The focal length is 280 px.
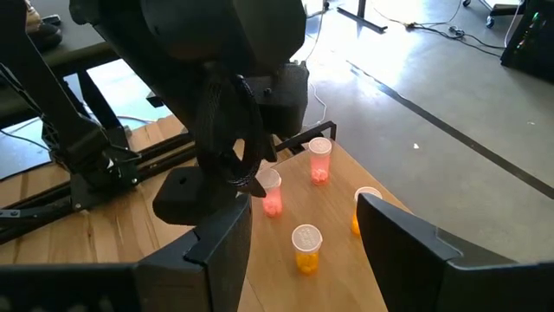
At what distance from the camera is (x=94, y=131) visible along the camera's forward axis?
491 millimetres

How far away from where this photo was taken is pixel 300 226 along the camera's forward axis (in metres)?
0.256

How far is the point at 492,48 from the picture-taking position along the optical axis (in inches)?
92.79

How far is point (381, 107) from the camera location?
1958mm

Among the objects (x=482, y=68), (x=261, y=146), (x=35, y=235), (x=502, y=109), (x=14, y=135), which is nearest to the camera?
(x=261, y=146)

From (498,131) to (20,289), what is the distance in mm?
2182

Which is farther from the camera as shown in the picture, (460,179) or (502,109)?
(502,109)

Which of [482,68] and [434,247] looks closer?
[434,247]

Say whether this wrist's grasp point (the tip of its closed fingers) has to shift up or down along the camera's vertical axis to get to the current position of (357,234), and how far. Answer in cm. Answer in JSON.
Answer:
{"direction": "down", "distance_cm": 6.8}

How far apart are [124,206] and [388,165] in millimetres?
1403

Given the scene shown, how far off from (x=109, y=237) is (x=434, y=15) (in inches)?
131.37

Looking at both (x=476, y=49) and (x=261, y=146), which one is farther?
(x=476, y=49)

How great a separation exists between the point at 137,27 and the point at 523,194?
6.025 feet

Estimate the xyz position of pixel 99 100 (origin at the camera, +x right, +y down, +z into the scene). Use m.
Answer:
(-0.505, -0.152, 0.764)

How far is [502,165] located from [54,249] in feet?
6.378

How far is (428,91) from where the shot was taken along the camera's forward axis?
2034mm

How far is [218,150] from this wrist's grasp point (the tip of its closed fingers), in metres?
0.127

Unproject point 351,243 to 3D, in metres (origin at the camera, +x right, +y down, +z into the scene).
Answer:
(0.075, 0.095, 0.306)

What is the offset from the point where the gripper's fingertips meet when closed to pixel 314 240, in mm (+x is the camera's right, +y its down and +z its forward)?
(18, 55, 138)

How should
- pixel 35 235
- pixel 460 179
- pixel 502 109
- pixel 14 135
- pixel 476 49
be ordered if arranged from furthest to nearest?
1. pixel 476 49
2. pixel 502 109
3. pixel 460 179
4. pixel 14 135
5. pixel 35 235

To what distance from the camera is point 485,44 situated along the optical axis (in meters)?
2.403

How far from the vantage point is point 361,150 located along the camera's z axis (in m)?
1.704

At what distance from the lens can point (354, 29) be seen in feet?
9.084

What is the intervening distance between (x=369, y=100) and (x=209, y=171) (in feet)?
6.457

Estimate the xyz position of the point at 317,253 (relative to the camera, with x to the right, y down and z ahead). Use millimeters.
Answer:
(32, 90, 259)

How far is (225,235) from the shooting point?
0.231 feet

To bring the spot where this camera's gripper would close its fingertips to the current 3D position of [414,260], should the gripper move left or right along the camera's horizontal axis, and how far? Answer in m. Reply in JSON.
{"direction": "right", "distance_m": 0.022}
